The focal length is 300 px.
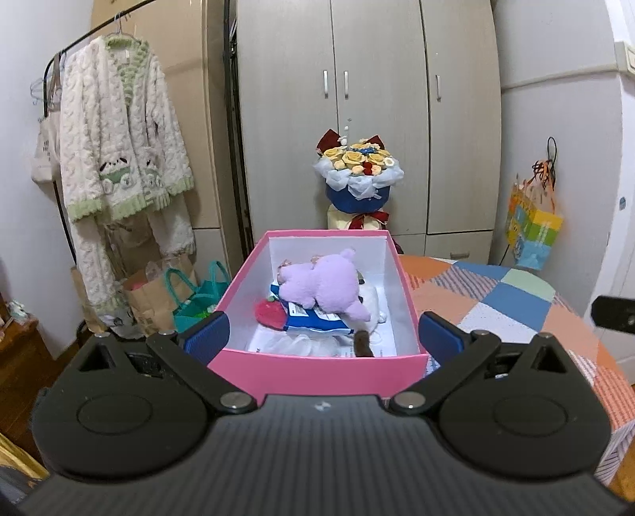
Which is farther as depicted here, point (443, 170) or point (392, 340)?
point (443, 170)

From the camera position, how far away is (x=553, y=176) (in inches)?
28.30

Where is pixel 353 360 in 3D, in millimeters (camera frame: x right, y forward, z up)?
(26, 221, -91)

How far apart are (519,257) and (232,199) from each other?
120.1cm

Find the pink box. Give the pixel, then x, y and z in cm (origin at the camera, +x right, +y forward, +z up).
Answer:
(317,371), at (-0.3, 22.9, -10.4)

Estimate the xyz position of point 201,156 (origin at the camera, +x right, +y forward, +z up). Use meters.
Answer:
(-0.505, 1.142, 0.373)

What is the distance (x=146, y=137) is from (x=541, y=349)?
1.180 metres

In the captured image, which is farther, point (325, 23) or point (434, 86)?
point (434, 86)

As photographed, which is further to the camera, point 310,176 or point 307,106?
point 310,176

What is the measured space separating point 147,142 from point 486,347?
1.149 meters

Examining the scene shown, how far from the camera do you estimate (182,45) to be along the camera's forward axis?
94.5 centimetres

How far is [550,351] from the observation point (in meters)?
0.072

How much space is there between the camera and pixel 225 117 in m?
1.214

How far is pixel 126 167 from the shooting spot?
78.9 cm

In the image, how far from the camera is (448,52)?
0.896 meters

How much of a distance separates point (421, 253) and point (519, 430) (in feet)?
4.042

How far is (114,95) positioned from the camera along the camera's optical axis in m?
0.693

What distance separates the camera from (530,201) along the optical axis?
75.2 cm
